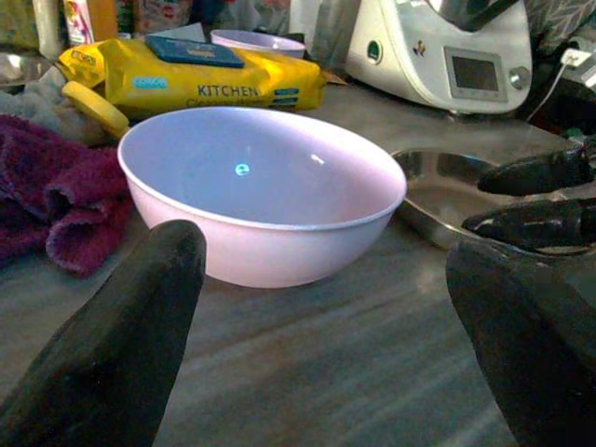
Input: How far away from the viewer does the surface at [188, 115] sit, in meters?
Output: Somewhere near 0.226 m.
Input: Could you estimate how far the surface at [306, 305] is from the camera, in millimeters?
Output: 192 mm.
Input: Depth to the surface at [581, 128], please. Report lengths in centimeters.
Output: Approximately 77.1 cm.
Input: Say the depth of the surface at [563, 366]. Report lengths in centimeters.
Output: It's about 6.0 cm away.
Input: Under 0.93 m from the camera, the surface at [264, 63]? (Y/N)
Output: Y.
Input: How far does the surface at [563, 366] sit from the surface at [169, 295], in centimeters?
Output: Around 7.0 cm, point to point.
